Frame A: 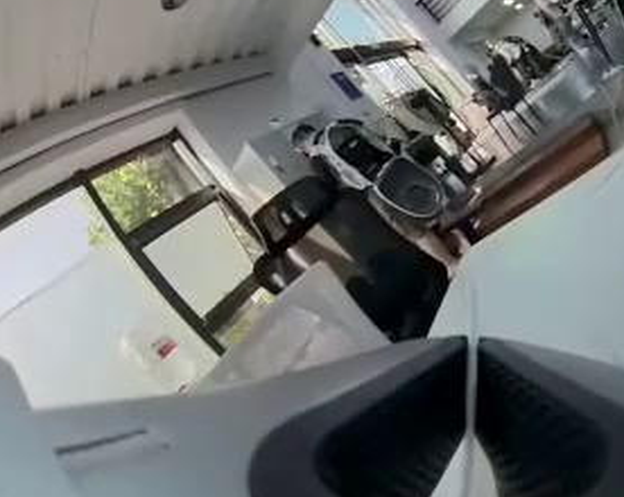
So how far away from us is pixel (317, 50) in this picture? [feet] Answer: 13.8
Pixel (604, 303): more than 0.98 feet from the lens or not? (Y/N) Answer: N
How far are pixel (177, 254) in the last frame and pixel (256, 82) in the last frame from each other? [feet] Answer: 6.2
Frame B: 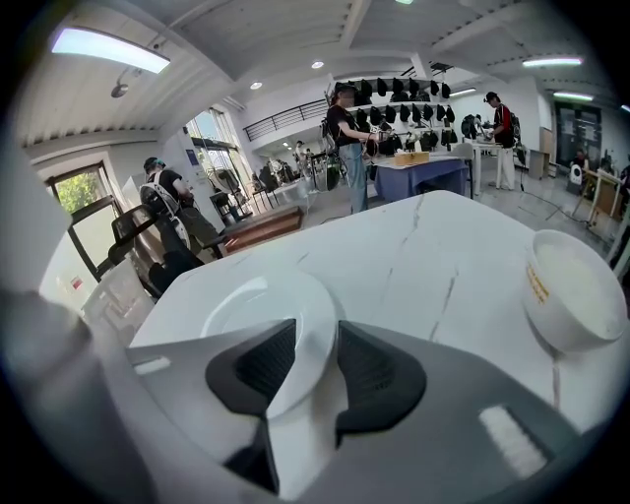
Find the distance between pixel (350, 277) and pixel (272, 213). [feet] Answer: 9.0
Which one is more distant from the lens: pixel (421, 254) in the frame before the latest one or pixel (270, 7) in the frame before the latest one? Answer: pixel (270, 7) in the frame before the latest one
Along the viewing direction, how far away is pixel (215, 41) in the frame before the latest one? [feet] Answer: 9.7
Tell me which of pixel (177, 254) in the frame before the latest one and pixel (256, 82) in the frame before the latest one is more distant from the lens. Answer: pixel (256, 82) in the frame before the latest one
